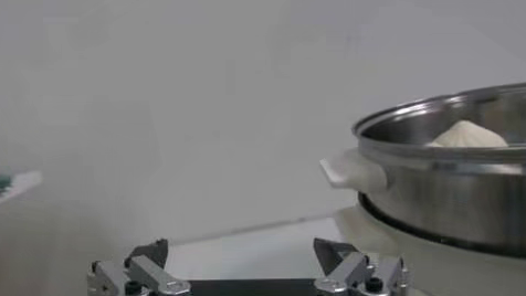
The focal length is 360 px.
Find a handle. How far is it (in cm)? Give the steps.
Position in the image: (350, 171)
Edge pixels: (331, 183), (379, 165)
Size in the image = √((379 - 331)² + (183 - 165)²) = 51 px
Actual size ≈ 4.3 cm
Depth = focal length × actual size / size in the image = 360 × 4.3 / 51 = 30.4 cm
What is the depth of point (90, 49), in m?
0.658
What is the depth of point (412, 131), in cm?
43.7
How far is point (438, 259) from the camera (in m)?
0.273
